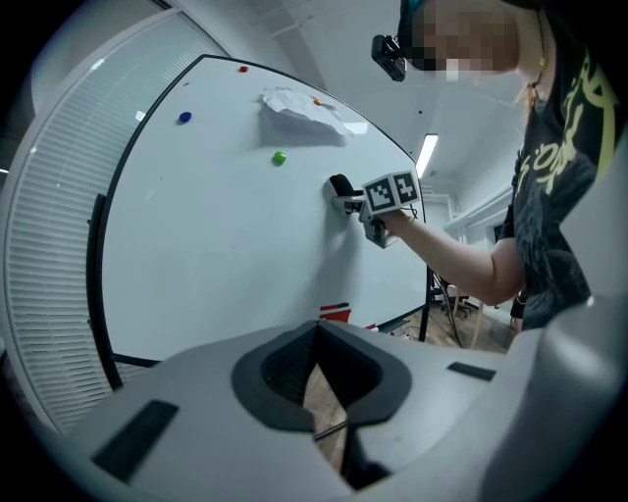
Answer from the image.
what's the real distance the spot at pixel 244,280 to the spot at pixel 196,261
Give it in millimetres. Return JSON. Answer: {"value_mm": 91}
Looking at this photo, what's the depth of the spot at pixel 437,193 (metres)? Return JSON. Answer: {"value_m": 2.80}
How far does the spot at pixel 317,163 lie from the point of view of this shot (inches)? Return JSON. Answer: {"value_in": 14}
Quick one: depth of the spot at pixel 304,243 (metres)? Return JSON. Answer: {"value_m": 0.32}
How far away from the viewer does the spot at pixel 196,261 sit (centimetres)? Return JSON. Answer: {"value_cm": 21}
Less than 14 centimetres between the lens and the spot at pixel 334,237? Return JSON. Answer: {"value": false}
